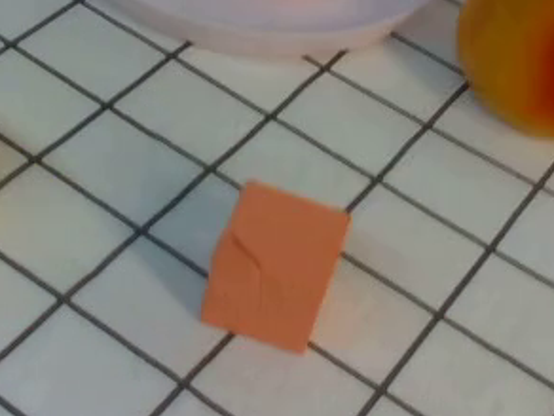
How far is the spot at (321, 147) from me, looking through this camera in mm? about 385 mm
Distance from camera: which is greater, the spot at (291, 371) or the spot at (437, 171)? the spot at (437, 171)
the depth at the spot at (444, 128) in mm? about 399 mm
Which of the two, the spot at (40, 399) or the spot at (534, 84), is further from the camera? the spot at (534, 84)
